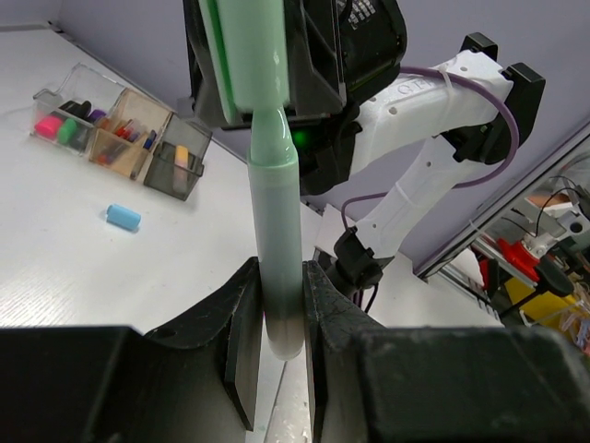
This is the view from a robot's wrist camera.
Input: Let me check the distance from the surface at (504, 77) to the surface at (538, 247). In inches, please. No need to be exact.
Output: That's roughly 50 in.
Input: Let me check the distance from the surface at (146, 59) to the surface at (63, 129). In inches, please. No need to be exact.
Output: That's roughly 14 in.
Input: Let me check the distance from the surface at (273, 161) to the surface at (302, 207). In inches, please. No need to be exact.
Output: That's roughly 29 in.
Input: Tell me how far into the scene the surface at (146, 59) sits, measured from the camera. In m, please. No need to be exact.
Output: Depth: 0.79 m.
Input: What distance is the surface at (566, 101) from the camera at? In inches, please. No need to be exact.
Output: About 27 in from the camera.
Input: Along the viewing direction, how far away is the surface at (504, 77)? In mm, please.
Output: 344 mm.
